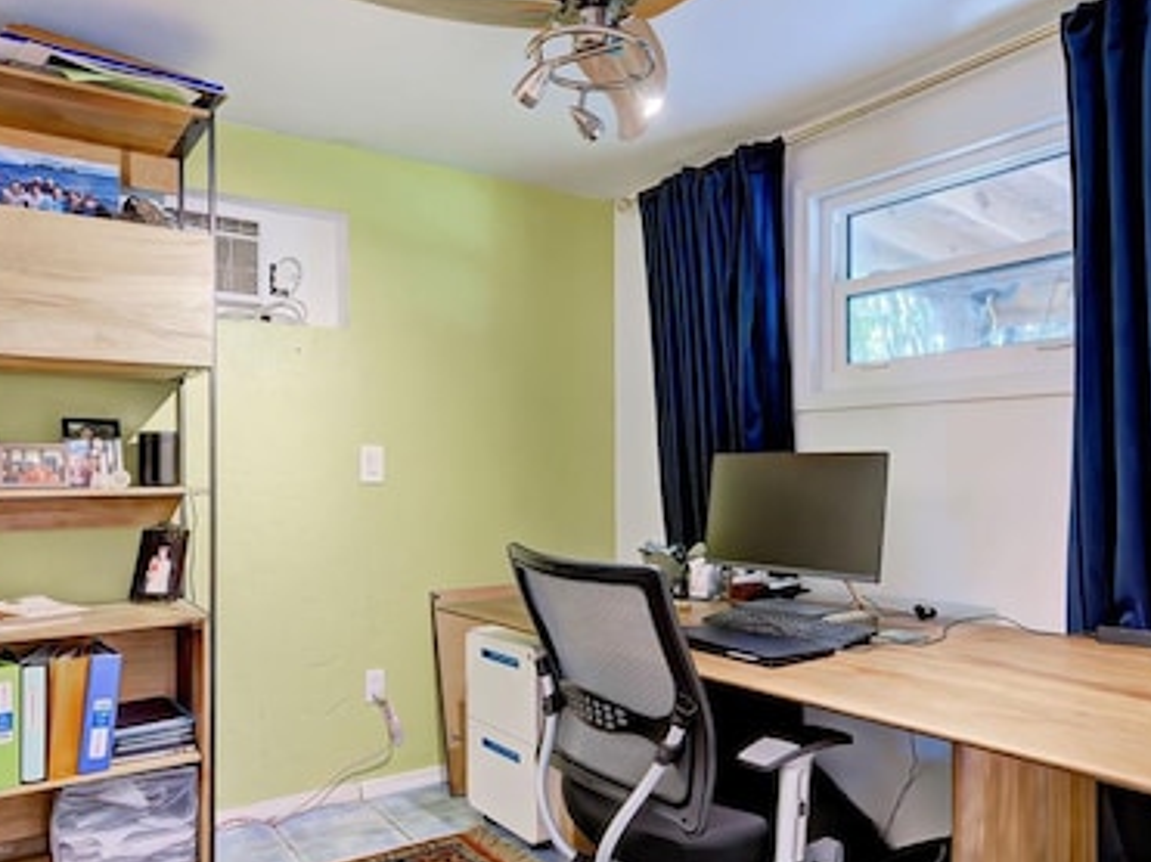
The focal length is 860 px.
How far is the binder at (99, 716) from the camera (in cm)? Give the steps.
Endpoints: (105, 644), (94, 773)
Real size ≈ 31.5 cm
Size in the image = sqrt((105 - 94)^2 + (773 - 644)^2) = 129 px
Depth = focal length * real size / size in the image = 860 * 31.5 / 129 = 210.0 cm
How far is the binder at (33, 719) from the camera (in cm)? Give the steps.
Endpoints: (34, 654), (32, 784)
Real size ≈ 30.8 cm
Size in the image = sqrt((34 - 32)^2 + (784 - 654)^2) = 130 px
Depth = focal length * real size / size in the image = 860 * 30.8 / 130 = 203.8 cm
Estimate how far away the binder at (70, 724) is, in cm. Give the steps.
Endpoints: (67, 650), (62, 780)
Real size ≈ 31.5 cm
Size in the image = sqrt((67 - 62)^2 + (780 - 650)^2) = 130 px
Depth = focal length * real size / size in the image = 860 * 31.5 / 130 = 208.4 cm
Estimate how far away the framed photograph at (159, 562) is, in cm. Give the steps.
Endpoints: (160, 525), (160, 601)
Real size ≈ 21.3 cm
Size in the image = 601 - 525 = 76 px
Depth = focal length * real size / size in the image = 860 * 21.3 / 76 = 241.0 cm
